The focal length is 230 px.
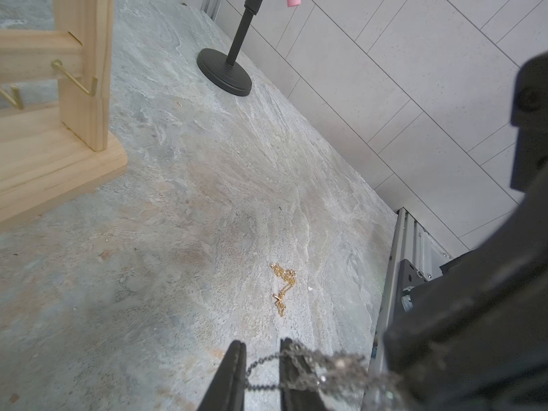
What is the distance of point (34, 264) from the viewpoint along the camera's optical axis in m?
0.144

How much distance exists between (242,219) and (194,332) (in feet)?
0.414

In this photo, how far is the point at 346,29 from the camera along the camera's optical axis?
535 mm

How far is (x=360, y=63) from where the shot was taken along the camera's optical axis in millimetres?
546

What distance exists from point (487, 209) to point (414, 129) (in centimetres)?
23.2

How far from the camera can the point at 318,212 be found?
1.225 ft

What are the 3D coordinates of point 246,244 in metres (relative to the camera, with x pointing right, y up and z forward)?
(-0.032, -0.042, 0.252)

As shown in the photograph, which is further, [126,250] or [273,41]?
[273,41]

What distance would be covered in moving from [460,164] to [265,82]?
0.474m

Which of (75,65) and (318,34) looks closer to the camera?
(75,65)

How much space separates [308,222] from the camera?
34.2 cm

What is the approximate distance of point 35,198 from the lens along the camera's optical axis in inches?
6.25

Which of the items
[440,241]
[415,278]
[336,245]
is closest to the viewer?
[336,245]

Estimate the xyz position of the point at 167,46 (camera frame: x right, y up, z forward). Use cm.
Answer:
(-18.5, 25.6, 40.0)

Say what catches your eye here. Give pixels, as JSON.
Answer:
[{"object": "gold chain", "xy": [289, 276]}]

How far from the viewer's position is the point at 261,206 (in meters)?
0.304

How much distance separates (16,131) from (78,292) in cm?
13.4

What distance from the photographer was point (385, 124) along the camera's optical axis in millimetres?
566
